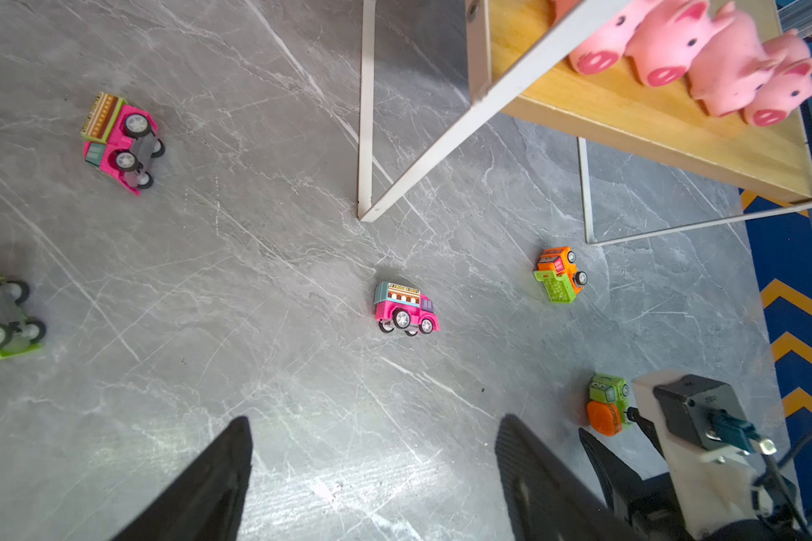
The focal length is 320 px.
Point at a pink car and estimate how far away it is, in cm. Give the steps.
Location: (405, 311)
Edges: (376, 305), (434, 313)
Apparent size = √((434 − 376)² + (313 − 305)²) = 59 px
Real size ≈ 4.6 cm
Depth = focal length × real size ÷ apparent size = 320 × 4.6 ÷ 59 = 24.9 cm
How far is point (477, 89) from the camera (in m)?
0.124
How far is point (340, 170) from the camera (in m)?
0.266
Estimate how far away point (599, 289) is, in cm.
36.5
